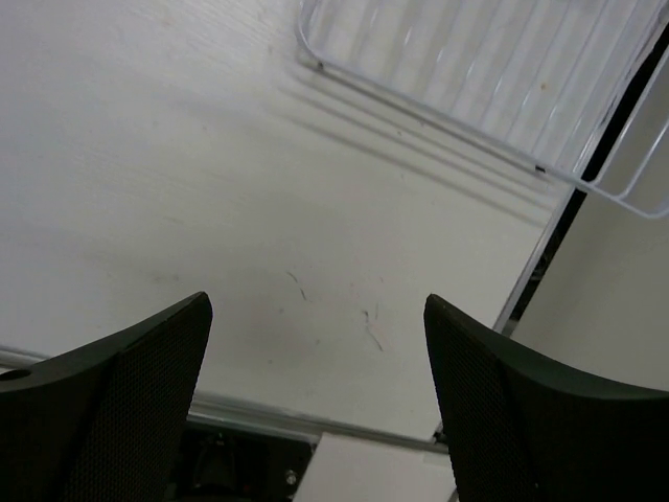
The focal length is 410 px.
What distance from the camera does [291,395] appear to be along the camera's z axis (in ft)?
1.393

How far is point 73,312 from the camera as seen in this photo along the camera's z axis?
0.352 meters

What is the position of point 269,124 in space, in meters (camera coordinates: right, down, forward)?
(-0.054, -0.109, 0.338)

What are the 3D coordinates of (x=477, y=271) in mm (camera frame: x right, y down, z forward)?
(148, 15, 424)

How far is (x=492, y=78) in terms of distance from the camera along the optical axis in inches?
14.36

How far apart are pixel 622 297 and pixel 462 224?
16.5 centimetres

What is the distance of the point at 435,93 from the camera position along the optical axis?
0.358m

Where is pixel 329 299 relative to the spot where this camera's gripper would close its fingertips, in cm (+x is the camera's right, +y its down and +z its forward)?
(0.1, 2.5, 24.9)

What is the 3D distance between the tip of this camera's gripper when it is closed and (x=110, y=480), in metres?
0.083

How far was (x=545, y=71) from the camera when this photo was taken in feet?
1.223

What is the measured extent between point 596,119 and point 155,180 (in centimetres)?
41.6

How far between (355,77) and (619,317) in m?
0.328

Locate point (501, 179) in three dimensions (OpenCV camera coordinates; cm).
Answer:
(16.2, -7.6, 39.7)

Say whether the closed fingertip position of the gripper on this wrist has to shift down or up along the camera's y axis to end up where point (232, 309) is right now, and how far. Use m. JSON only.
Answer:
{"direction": "down", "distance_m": 0.032}

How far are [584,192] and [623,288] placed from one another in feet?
0.349

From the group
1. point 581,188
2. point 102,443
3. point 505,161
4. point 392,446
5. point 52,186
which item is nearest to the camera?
point 102,443

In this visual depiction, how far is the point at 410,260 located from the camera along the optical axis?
404mm

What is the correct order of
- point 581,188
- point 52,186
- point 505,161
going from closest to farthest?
point 52,186, point 505,161, point 581,188

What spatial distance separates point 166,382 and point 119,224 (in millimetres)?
271

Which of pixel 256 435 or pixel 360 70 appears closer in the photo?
pixel 360 70

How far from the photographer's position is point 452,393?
0.371 feet

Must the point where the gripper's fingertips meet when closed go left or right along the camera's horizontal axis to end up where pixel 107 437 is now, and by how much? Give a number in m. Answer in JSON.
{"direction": "left", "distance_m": 0.039}

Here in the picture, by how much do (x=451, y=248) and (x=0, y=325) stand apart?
0.411 meters

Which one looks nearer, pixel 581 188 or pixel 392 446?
pixel 581 188

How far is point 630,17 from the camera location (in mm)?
375

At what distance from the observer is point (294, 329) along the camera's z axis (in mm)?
401
